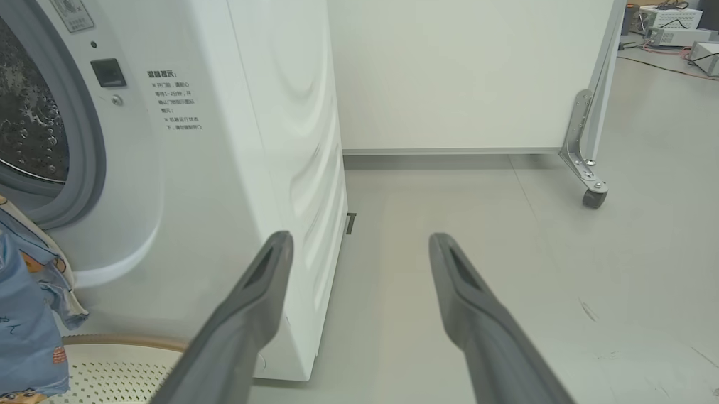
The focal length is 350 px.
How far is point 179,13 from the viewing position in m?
0.219

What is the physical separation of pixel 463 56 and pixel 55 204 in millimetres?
809

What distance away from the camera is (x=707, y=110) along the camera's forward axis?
1.263m

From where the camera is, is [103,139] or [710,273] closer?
[103,139]

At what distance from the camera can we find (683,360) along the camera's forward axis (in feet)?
1.699

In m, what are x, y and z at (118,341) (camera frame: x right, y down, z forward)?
(-0.316, 0.182, 0.434)

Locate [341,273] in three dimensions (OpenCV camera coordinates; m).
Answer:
(-0.038, 0.145, 0.703)

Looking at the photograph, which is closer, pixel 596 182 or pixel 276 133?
pixel 276 133

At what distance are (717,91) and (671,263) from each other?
4.135 feet

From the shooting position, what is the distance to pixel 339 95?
88.6 centimetres

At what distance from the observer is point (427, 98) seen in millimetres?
884

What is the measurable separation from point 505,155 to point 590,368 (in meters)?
0.681

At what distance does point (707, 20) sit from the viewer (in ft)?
7.074

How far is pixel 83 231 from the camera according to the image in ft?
1.200

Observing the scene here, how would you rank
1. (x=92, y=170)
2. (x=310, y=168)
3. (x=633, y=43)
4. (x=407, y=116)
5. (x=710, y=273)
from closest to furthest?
(x=92, y=170)
(x=310, y=168)
(x=710, y=273)
(x=407, y=116)
(x=633, y=43)

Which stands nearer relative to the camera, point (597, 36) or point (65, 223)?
point (65, 223)

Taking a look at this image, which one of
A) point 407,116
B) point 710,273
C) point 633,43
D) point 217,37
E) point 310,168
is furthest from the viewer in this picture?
point 633,43

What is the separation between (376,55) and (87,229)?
0.686 metres

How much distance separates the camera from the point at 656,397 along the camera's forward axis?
1.566 ft

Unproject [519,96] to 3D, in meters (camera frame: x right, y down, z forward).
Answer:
(0.390, -0.259, 0.869)

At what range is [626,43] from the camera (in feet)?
7.063

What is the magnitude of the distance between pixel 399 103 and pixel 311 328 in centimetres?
60.6

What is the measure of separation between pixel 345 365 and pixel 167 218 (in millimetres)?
364
